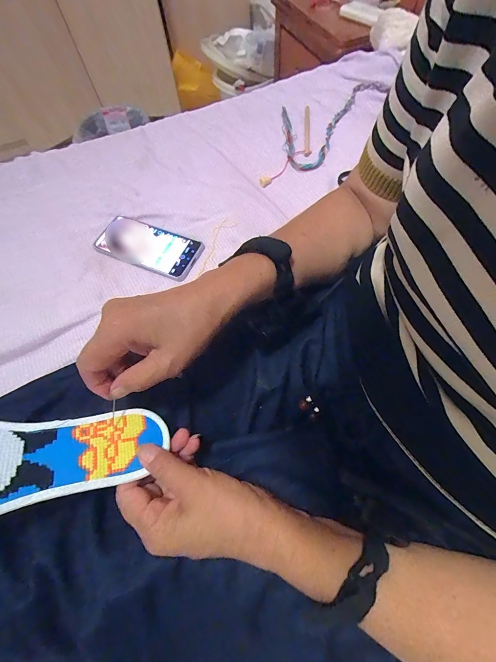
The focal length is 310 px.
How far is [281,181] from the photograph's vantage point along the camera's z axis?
1.802 ft

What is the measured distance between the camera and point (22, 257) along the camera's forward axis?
48.8 cm

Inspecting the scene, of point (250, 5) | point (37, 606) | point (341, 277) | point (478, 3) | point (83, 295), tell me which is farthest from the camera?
point (250, 5)

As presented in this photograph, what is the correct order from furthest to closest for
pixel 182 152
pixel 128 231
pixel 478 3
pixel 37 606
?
pixel 182 152, pixel 128 231, pixel 37 606, pixel 478 3

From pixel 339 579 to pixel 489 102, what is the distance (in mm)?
272

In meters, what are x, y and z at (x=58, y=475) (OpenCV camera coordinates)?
(-0.135, 0.103, 0.220)

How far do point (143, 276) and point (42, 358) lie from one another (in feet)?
0.56

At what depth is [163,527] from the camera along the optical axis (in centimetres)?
20.8

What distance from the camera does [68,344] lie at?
0.41m

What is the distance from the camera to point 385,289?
0.25m

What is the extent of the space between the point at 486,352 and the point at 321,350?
151 mm

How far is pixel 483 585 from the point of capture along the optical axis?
7.43 inches

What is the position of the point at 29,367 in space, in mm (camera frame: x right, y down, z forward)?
(-283, 48, 399)

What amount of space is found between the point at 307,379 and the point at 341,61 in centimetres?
83.8

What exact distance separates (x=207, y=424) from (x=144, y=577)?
0.12 meters

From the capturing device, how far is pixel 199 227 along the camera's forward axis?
1.645ft

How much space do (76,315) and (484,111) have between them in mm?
453

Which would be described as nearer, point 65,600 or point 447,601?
point 447,601

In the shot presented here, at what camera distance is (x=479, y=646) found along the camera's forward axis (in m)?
0.17

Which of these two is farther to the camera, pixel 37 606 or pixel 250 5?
pixel 250 5

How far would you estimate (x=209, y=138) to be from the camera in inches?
24.59

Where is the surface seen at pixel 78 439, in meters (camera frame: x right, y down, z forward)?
(-0.132, 0.084, 0.239)

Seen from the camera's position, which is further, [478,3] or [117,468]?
[117,468]
